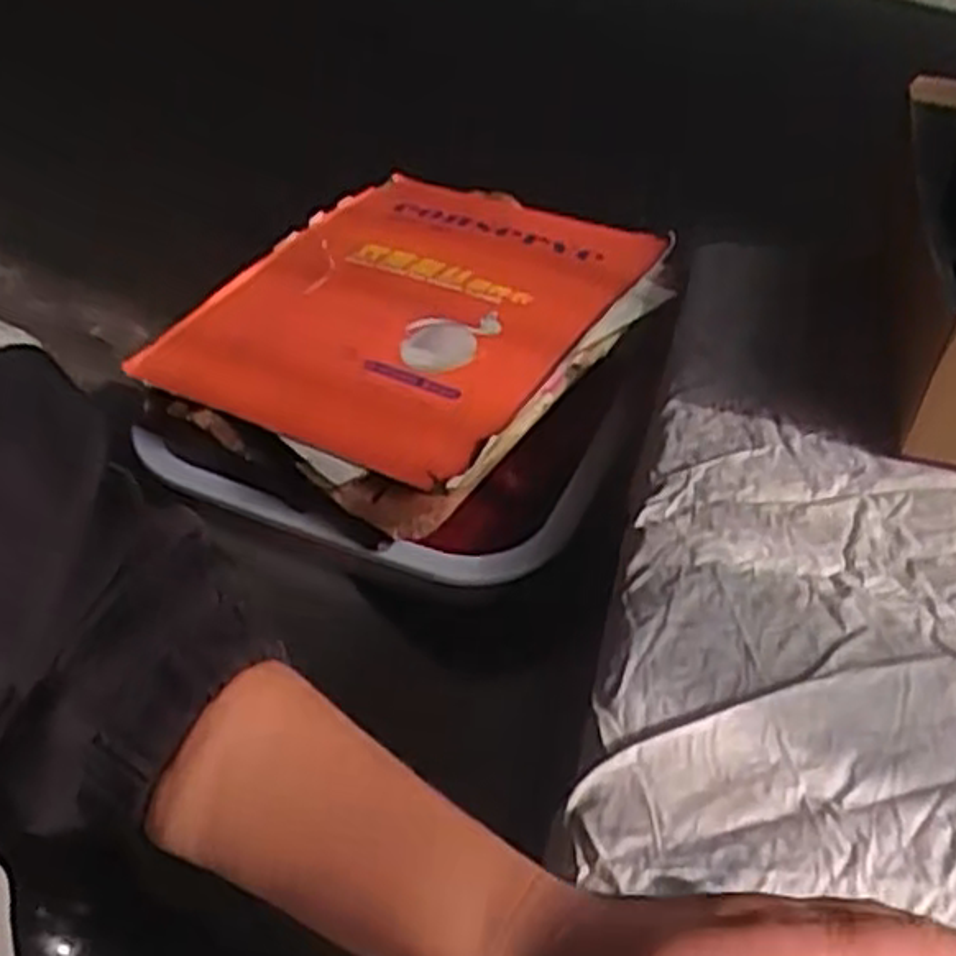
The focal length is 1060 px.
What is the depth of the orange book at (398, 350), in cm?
72.0
